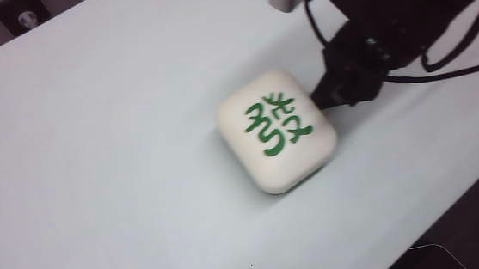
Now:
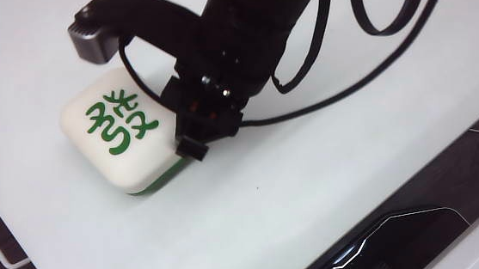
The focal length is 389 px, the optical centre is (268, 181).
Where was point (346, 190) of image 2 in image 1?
[344, 263]
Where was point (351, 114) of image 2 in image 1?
[345, 182]
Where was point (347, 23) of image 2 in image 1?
hidden
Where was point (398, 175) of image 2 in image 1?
[396, 246]
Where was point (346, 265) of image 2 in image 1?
out of view
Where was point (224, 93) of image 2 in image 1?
moved
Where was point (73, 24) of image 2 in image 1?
moved
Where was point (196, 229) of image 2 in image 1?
out of view
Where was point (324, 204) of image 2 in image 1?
out of view
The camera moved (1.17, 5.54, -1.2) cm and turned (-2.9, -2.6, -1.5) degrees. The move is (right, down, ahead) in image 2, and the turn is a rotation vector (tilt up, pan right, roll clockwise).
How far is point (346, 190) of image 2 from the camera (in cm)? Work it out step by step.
In image 1: (344, 263)
Lens distortion: small
Corrected for the turn = (344, 263) rotated by (2.9, 2.6, 1.5) degrees = (360, 246)
Parallax in y = 246 - 190 = 56 px
Pixels from centre = 246 - 181 = 65 px
Depth = (focal length * move down - pixels from centre * move ahead) / parallax = (389 * 5.54 - 65 * (-1.2)) / 56 = (2155.06 - (-78)) / 56 = 2233.06 / 56 = 39.9 cm
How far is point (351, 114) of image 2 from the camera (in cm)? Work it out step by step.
In image 1: (345, 182)
Lens distortion: small
Corrected for the turn = (345, 182) rotated by (2.9, 2.6, 1.5) degrees = (364, 164)
Parallax in y = 164 - 114 = 50 px
Pixels from centre = 164 - 181 = -17 px
Depth = (focal length * move down - pixels from centre * move ahead) / parallax = (389 * 5.54 - (-17) * (-1.2)) / 50 = (2155.06 - 20.4) / 50 = 2134.66 / 50 = 42.7 cm
